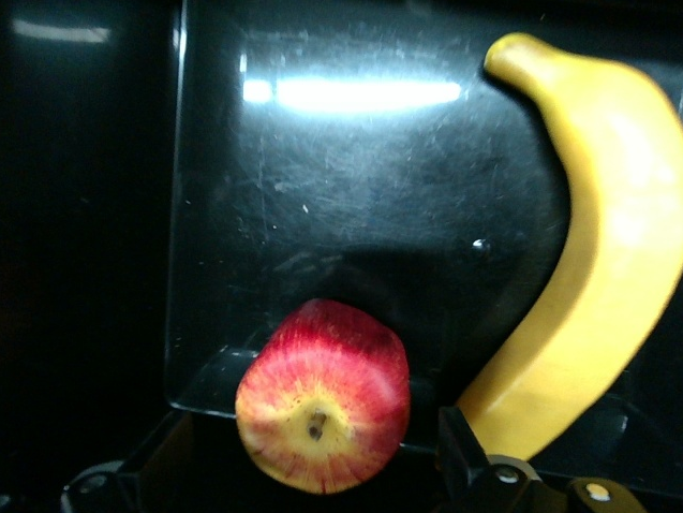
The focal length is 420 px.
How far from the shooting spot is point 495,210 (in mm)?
190

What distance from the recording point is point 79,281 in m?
0.154

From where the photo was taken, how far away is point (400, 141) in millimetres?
188

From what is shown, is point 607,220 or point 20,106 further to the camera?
point 607,220

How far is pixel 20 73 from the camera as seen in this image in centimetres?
12.0

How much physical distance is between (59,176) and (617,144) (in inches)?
7.70

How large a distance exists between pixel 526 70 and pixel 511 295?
98 mm

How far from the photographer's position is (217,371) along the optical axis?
218mm

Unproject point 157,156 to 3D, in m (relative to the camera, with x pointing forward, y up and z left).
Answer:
(0.188, 0.045, 0.084)

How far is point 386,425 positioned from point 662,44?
189mm

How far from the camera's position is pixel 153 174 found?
0.620 feet

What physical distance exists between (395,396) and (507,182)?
4.24 inches

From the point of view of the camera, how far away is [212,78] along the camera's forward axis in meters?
0.190

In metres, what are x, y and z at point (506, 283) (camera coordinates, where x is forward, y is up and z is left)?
(0.195, -0.013, -0.078)

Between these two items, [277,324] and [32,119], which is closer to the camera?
[32,119]

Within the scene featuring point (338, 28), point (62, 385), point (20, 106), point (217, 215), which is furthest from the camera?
point (217, 215)

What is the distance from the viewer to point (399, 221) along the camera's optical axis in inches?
7.66

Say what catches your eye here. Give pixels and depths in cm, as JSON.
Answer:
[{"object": "banana", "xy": [598, 268], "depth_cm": 15.6}, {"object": "small red apple", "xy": [322, 411], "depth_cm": 14.6}]
